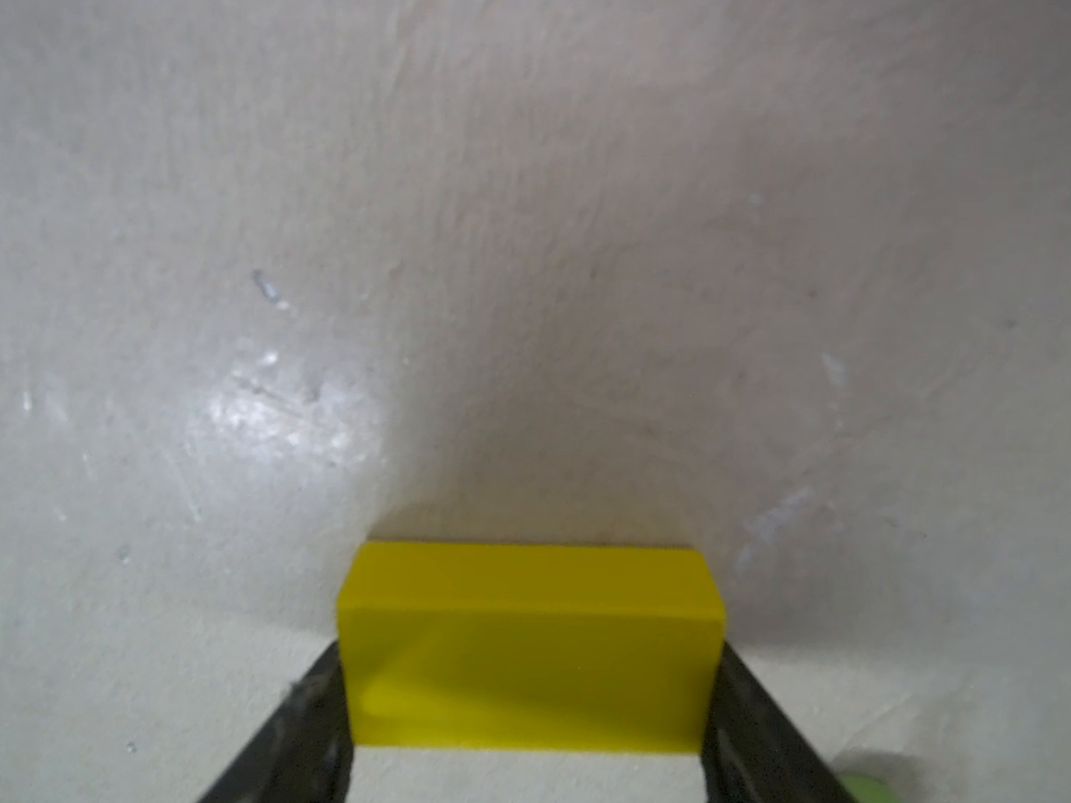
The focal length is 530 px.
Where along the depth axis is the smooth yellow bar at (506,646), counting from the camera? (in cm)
8.2

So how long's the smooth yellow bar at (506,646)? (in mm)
60

